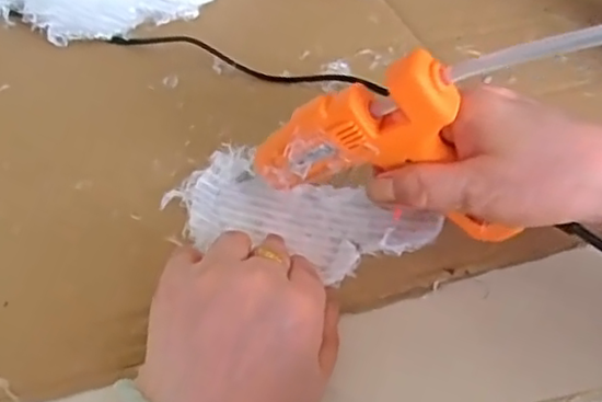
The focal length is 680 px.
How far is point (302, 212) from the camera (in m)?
0.380
